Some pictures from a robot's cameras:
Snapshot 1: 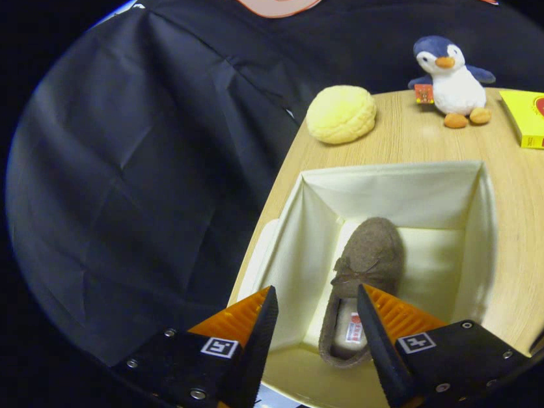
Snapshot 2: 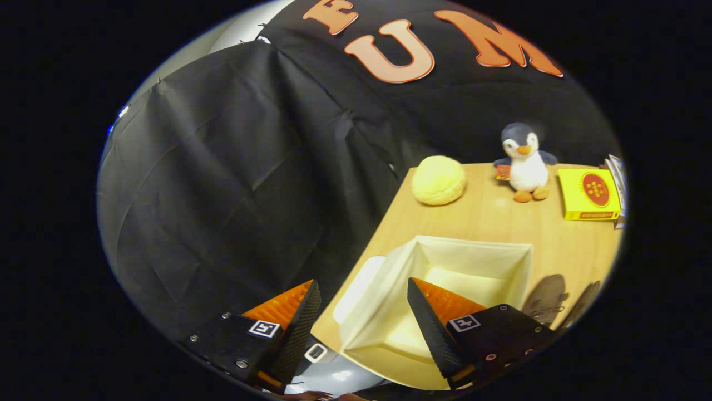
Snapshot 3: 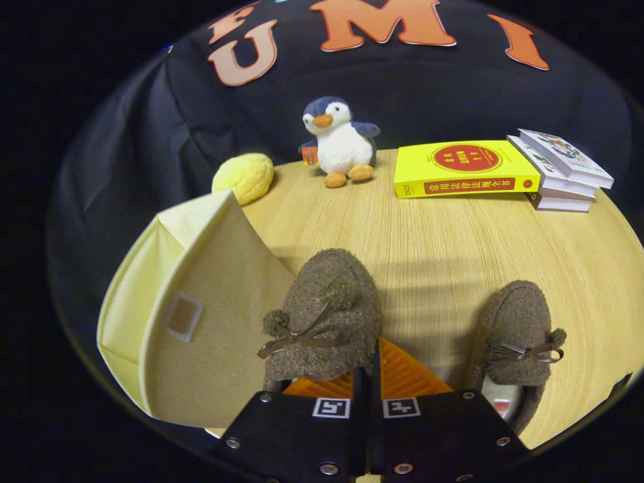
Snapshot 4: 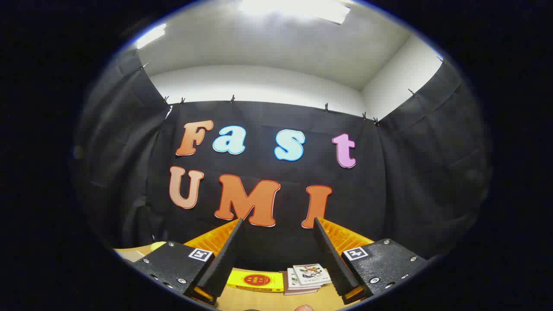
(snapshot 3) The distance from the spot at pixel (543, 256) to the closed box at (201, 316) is 0.412 m.
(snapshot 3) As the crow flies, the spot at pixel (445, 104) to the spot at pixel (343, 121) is 0.306 m.
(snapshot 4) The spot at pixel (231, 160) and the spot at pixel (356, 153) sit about 0.846 m from each other.
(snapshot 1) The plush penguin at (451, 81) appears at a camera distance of 0.225 m.
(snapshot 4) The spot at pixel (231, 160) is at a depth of 0.837 m.
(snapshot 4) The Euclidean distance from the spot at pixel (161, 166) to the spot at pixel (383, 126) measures 1.868 m.
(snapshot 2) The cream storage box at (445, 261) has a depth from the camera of 0.320 m.
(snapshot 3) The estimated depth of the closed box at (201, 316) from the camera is 0.148 m.
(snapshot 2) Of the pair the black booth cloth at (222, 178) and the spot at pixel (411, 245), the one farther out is the black booth cloth at (222, 178).
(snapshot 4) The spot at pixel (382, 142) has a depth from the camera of 0.954 m.
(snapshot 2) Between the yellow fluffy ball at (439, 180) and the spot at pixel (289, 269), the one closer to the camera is the yellow fluffy ball at (439, 180).
